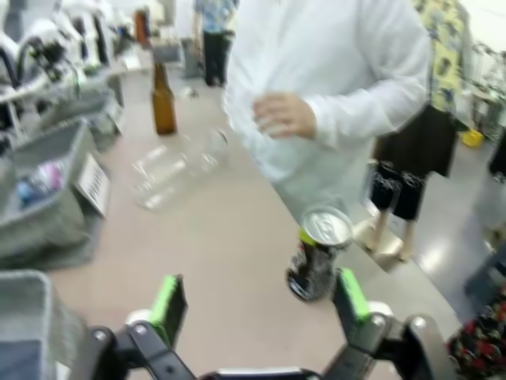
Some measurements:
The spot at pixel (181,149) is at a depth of 62.8 centimeters.
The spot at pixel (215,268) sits 36.1 centimeters from the camera.
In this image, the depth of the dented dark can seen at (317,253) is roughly 27.4 centimeters.
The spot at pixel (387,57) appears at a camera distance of 44.8 centimeters.
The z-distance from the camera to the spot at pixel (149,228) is 41.7 centimeters.
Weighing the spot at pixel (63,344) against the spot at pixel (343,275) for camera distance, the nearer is the spot at pixel (343,275).
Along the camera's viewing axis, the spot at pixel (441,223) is 189.1 centimeters out.
